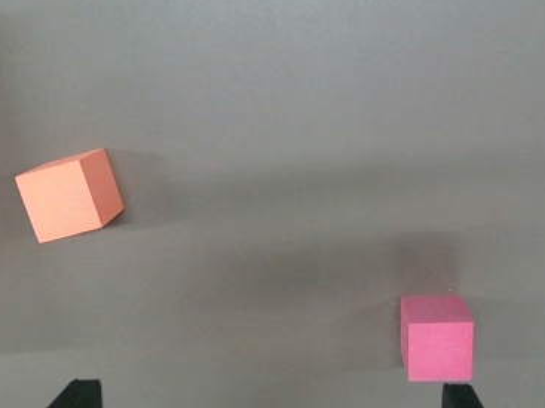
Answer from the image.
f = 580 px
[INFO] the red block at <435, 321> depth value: 52.3 centimeters
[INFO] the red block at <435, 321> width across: 6.4 centimeters
